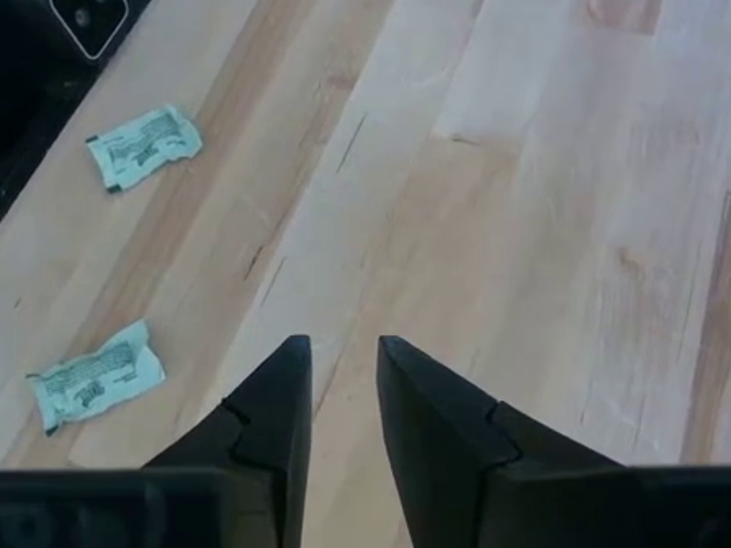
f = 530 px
Please determine how far apart pixel [192, 373] and pixel [255, 259] are. In centimetres, please. 5.8 cm.
What is the distance between the camera and pixel [331, 82] in centimetres? 27.8 cm.
Pixel [540, 403] and pixel [385, 15]: which of them is farther from the lens? Pixel [385, 15].
Quick one: depth of pixel [255, 259] in centimetres? 24.0 cm.
What's the depth to pixel [192, 373] in centimetres? 22.0 cm.
